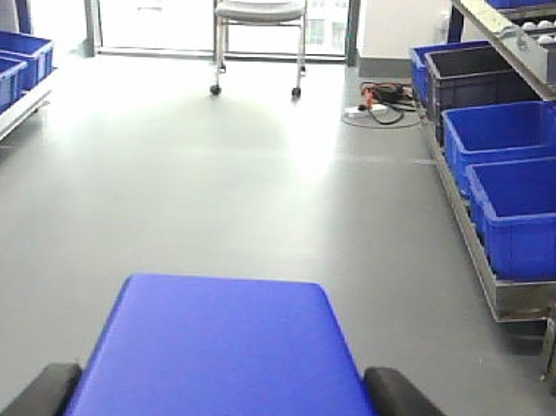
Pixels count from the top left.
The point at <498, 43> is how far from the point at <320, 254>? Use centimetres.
80.6 cm
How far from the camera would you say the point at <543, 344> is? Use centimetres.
188.7 cm
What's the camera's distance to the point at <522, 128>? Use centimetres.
248.9 cm
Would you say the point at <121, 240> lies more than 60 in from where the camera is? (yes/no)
Yes
